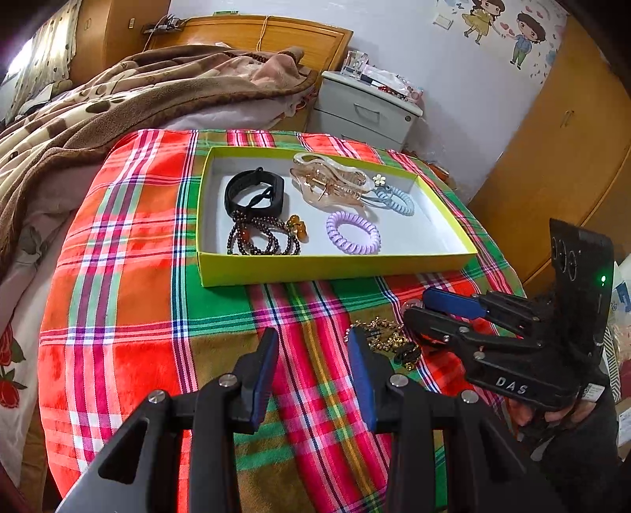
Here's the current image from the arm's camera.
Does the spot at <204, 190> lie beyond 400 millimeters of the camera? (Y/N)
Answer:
N
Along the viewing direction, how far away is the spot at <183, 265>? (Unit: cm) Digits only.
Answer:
15.8
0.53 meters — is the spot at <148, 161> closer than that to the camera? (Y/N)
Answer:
Y
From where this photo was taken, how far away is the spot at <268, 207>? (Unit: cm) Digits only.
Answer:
19.3
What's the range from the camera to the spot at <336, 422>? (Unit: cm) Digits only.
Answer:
12.6
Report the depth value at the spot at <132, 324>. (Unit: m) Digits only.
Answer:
0.119
